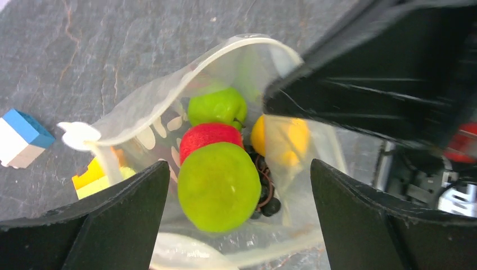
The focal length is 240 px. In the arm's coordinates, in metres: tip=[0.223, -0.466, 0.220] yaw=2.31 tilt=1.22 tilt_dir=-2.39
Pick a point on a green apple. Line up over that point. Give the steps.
Green apple: pixel (217, 107)
Going straight down, the gripper lands at: (241, 178)
Offset right in the picture ≈ -0.032 m
Offset up in the picture ≈ 0.101 m
Picture right, in the arm's axes = (cos(yaw), sin(yaw)) = (cos(2.31), sin(2.31)) = (-0.674, 0.739)
Picture up, in the arm's axes = (-sin(yaw), cos(yaw)) = (-0.739, -0.674)
Move = offset right * picture right + offset up * picture up = -0.032 * (-0.674, 0.739) + 0.101 * (-0.739, -0.674) = (-0.053, -0.092) m
Target = tip + move = (0.223, -0.466) + (-0.053, -0.092) = (0.170, -0.558) m
Length of the move = sqrt((-0.053)^2 + (-0.092)^2) = 0.106 m
Lined up before the move (within 0.02 m)? 0.106 >= 0.02, so no
